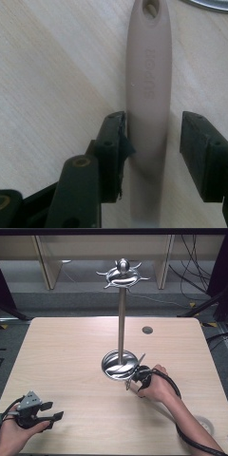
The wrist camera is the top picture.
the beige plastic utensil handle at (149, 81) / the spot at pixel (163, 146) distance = 32 mm
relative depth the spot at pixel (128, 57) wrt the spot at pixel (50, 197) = 38 mm
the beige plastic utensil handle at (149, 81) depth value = 92 mm
